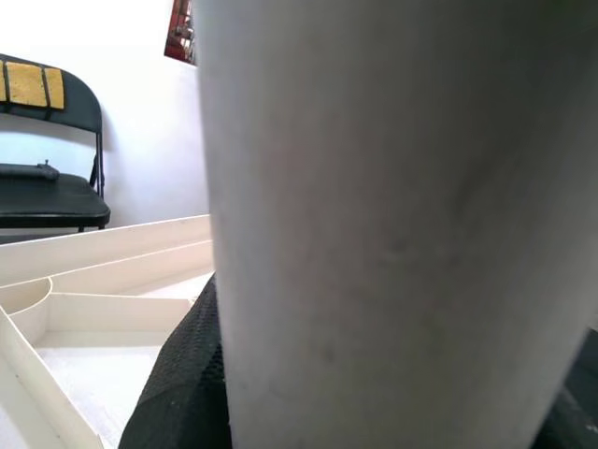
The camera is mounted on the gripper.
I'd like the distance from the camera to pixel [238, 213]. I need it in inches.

2.1 in.

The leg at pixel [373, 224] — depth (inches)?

1.8 in.

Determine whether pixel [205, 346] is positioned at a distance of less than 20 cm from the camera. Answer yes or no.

Yes.

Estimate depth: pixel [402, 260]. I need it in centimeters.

4.6 cm.

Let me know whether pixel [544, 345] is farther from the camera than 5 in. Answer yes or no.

No.

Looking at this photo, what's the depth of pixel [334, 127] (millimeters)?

42 mm.

